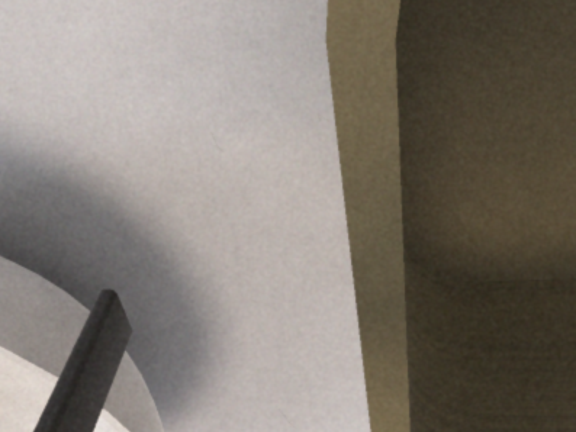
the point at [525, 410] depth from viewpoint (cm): 14.5
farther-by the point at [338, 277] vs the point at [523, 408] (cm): 4.6
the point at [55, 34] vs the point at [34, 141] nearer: point at [55, 34]
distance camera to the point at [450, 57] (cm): 13.4
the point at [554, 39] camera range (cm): 12.8
